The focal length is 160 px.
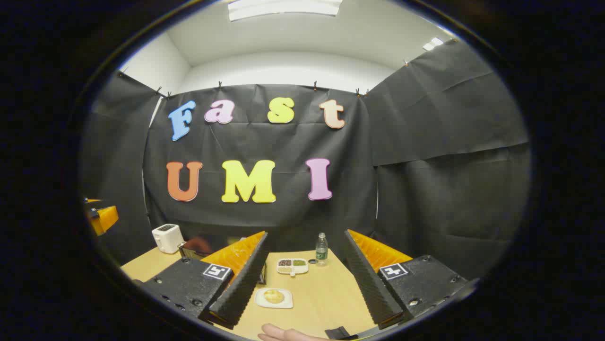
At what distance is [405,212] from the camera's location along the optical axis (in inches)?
28.38

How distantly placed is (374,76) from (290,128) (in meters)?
1.370

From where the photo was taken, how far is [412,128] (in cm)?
68.0

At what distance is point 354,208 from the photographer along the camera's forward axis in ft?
3.321

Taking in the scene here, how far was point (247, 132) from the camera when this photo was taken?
0.986 metres

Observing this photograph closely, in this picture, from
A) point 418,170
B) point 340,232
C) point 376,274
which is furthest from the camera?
point 340,232

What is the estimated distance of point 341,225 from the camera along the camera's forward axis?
0.987 m

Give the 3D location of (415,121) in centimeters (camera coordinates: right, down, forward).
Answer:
(64.3, -33.6, 64.8)

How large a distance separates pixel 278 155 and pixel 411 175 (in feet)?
2.806

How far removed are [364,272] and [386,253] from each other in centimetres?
2.6

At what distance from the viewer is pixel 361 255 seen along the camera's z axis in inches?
3.66

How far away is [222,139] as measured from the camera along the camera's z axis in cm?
93.5

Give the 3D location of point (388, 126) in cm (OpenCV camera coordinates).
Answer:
(59.5, -37.1, 89.3)

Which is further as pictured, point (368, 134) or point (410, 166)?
point (368, 134)

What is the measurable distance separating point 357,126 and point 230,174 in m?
1.043

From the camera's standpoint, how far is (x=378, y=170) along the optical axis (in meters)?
1.020

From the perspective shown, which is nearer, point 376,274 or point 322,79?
point 376,274

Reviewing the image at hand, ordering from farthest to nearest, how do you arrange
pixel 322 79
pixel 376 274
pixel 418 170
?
pixel 322 79
pixel 418 170
pixel 376 274

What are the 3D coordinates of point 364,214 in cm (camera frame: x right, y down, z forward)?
(44.3, 33.2, 100.1)

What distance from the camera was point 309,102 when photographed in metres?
1.118

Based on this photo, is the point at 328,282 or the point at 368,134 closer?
the point at 328,282

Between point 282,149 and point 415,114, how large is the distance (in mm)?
900

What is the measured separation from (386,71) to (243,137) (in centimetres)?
199.1
